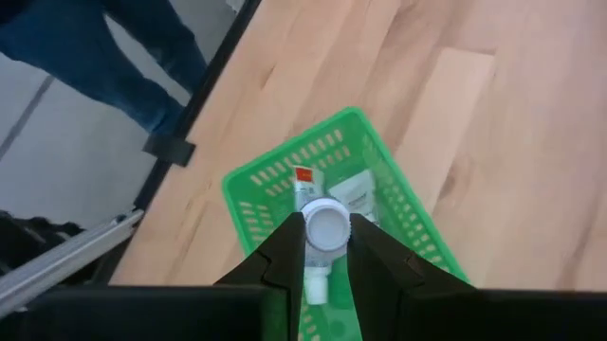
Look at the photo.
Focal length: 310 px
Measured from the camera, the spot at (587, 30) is 0.234 m away.
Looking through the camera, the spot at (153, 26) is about 0.854 m away.
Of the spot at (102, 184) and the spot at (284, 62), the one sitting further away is the spot at (102, 184).
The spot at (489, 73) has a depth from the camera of 0.246 m.
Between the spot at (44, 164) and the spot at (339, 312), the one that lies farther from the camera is the spot at (44, 164).
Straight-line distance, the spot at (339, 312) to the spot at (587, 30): 0.285 m.
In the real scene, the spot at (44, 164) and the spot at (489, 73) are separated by 2.008 m, point to point.
